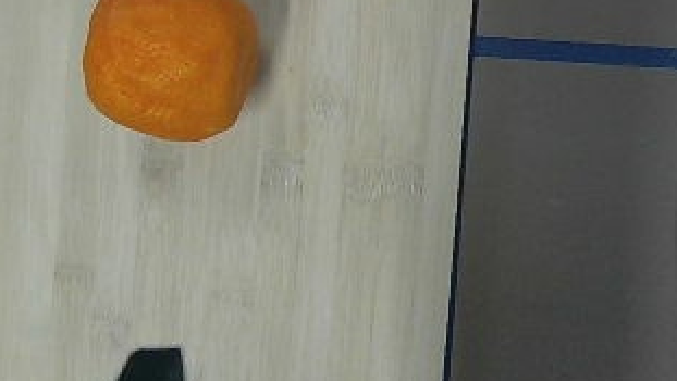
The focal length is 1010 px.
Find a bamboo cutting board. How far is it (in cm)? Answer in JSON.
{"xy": [279, 251], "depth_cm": 48.4}
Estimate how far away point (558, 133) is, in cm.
49.0
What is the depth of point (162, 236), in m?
0.484
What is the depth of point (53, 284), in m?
0.486
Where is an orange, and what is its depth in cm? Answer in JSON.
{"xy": [173, 44], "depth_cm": 41.2}
